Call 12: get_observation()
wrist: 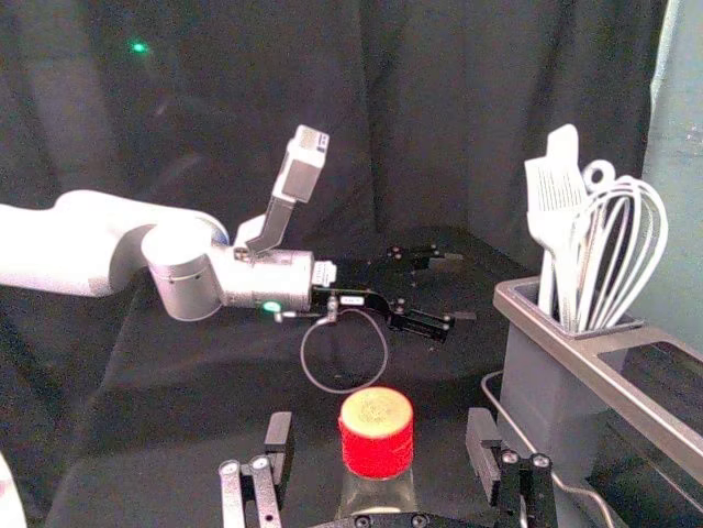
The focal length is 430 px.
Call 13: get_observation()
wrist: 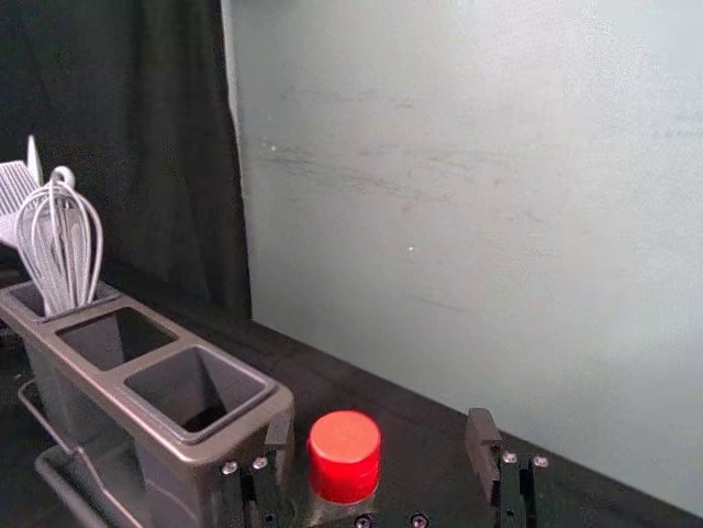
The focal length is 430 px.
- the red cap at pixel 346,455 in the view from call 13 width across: 29 mm
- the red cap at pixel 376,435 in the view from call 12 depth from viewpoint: 160 mm
